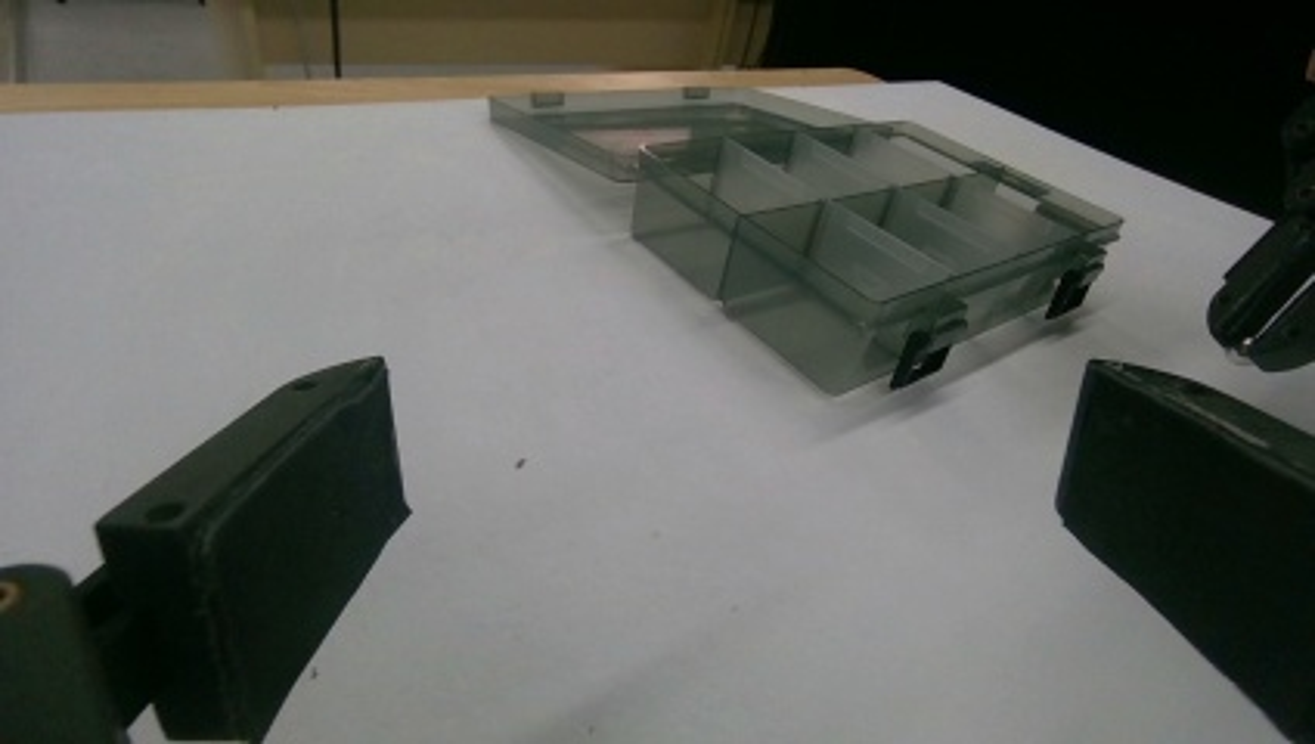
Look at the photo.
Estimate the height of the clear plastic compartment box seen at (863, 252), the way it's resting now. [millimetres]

About 45 millimeters

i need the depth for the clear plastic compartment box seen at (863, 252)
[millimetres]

About 263 millimeters

